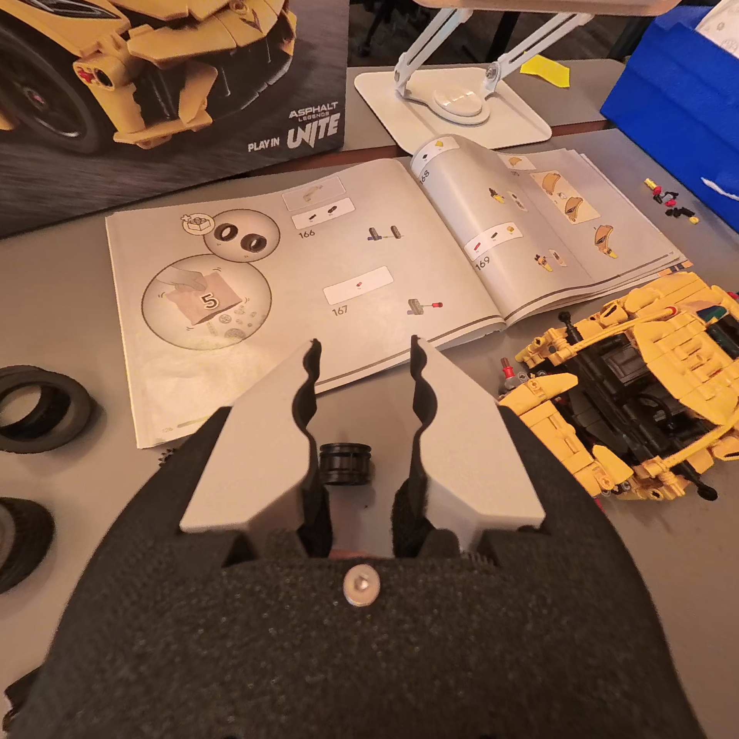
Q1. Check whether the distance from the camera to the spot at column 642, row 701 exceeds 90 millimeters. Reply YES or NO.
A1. NO

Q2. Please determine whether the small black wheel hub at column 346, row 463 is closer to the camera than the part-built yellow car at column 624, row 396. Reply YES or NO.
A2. YES

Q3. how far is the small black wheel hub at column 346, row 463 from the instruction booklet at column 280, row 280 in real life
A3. approximately 150 millimeters

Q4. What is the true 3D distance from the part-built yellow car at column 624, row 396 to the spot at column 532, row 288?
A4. approximately 100 millimeters

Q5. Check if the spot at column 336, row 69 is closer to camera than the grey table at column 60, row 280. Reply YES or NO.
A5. NO

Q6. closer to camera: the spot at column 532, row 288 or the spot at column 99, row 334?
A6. the spot at column 99, row 334

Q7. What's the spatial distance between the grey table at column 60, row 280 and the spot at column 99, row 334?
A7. approximately 55 millimeters

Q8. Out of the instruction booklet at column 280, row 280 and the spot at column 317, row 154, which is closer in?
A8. the instruction booklet at column 280, row 280

